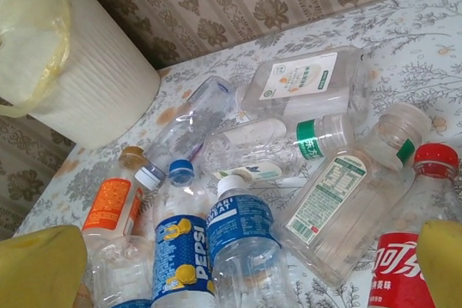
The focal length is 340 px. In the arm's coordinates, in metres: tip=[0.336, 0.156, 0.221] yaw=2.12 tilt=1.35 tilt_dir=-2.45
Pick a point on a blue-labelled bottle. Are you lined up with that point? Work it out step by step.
Blue-labelled bottle: at (248, 244)
Spot straight below the gripper: below the image
Gap right in the image ≈ -0.089 m
Gap up in the image ≈ 0.090 m
Image right, in the arm's axes = (cos(yaw), sin(yaw)) = (cos(2.12), sin(2.12)) = (-0.522, 0.853)
Image up, in the arm's axes = (-sin(yaw), cos(yaw)) = (-0.853, -0.522)
Move = gap right * image right + gap up * image up = -0.089 * (-0.522, 0.853) + 0.090 * (-0.853, -0.522) = (-0.030, -0.123) m
New position = tip + move = (0.336, 0.156) + (-0.030, -0.123) = (0.306, 0.033) m
Distance to move = sqrt((-0.030)^2 + (-0.123)^2) = 0.127 m
Lined up (within 0.02 m)? 0.127 >= 0.02, so no
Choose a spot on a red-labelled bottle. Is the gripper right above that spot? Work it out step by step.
Red-labelled bottle: at (408, 262)
Spot straight below the gripper: below the image
Gap right in the image ≈ 0.024 m
Gap up in the image ≈ 0.044 m
Image right, in the arm's axes = (cos(yaw), sin(yaw)) = (cos(2.12), sin(2.12)) = (-0.522, 0.853)
Image up, in the arm's axes = (-sin(yaw), cos(yaw)) = (-0.853, -0.522)
Move = gap right * image right + gap up * image up = 0.024 * (-0.522, 0.853) + 0.044 * (-0.853, -0.522) = (-0.050, -0.002) m
New position = tip + move = (0.336, 0.156) + (-0.050, -0.002) = (0.286, 0.154) m
Distance to move = sqrt((-0.050)^2 + (-0.002)^2) = 0.050 m
Lined up (within 0.02 m)? 0.050 >= 0.02, so no
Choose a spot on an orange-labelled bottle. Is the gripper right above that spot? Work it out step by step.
Orange-labelled bottle: at (112, 206)
Spot straight below the gripper: below the image
Gap right in the image ≈ -0.285 m
Gap up in the image ≈ 0.195 m
Image right, in the arm's axes = (cos(yaw), sin(yaw)) = (cos(2.12), sin(2.12)) = (-0.522, 0.853)
Image up, in the arm's axes = (-sin(yaw), cos(yaw)) = (-0.853, -0.522)
Move = gap right * image right + gap up * image up = -0.285 * (-0.522, 0.853) + 0.195 * (-0.853, -0.522) = (-0.018, -0.345) m
New position = tip + move = (0.336, 0.156) + (-0.018, -0.345) = (0.318, -0.189) m
Distance to move = sqrt((-0.018)^2 + (-0.345)^2) = 0.345 m
Lined up (within 0.02 m)? 0.345 >= 0.02, so no
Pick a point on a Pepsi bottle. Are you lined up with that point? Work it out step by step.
Pepsi bottle: at (175, 256)
Spot straight below the gripper: below the image
Gap right in the image ≈ -0.165 m
Gap up in the image ≈ 0.099 m
Image right, in the arm's axes = (cos(yaw), sin(yaw)) = (cos(2.12), sin(2.12)) = (-0.522, 0.853)
Image up, in the arm's axes = (-sin(yaw), cos(yaw)) = (-0.853, -0.522)
Move = gap right * image right + gap up * image up = -0.165 * (-0.522, 0.853) + 0.099 * (-0.853, -0.522) = (0.002, -0.192) m
New position = tip + move = (0.336, 0.156) + (0.002, -0.192) = (0.338, -0.036) m
Distance to move = sqrt(0.002^2 + (-0.192)^2) = 0.192 m
Lined up (within 0.02 m)? 0.192 >= 0.02, so no
